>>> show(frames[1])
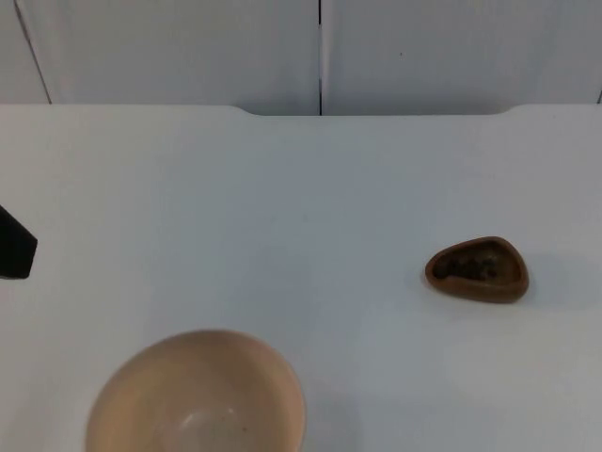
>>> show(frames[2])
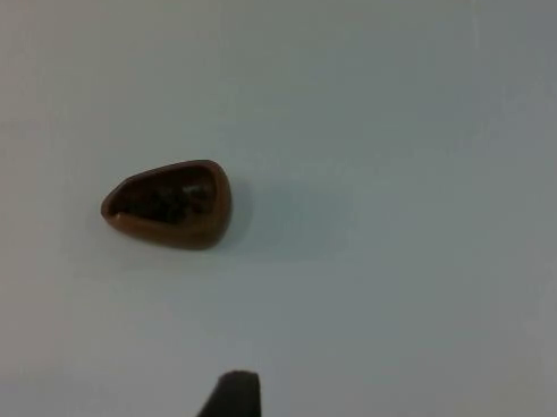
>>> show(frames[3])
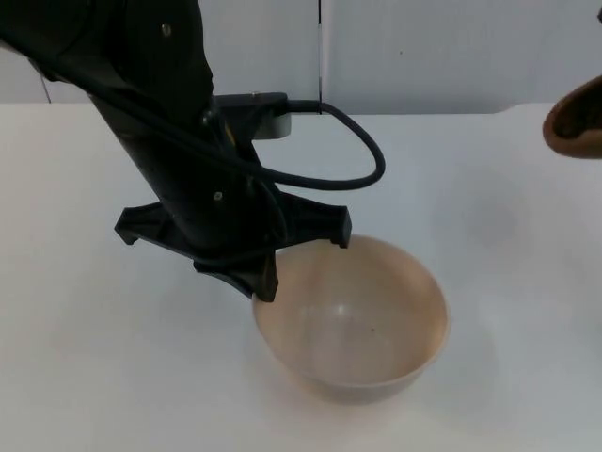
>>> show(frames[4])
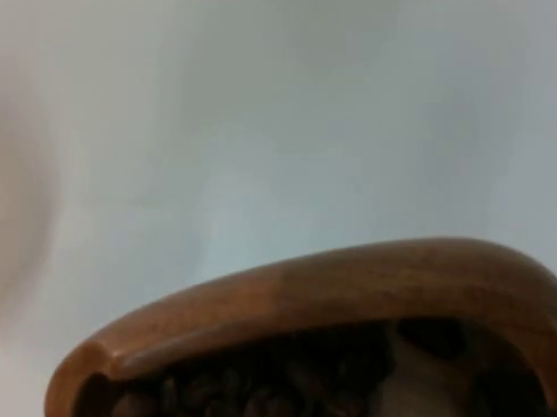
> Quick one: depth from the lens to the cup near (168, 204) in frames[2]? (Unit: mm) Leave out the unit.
517
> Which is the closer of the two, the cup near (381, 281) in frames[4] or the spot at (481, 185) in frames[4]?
cup near (381, 281) in frames[4]
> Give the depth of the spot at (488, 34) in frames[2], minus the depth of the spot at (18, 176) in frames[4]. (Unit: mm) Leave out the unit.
318
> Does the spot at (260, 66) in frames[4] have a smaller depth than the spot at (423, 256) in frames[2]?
yes
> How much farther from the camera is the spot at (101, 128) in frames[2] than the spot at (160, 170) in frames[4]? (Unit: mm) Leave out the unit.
265
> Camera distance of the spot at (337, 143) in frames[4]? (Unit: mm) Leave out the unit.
330
